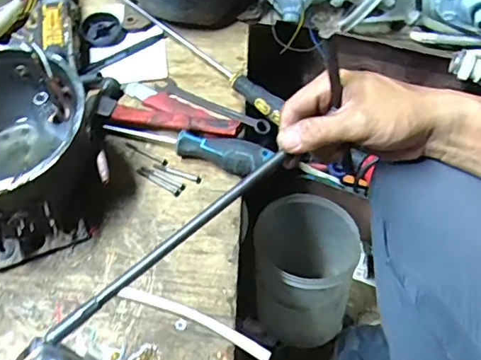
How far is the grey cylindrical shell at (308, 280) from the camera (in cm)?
70.6
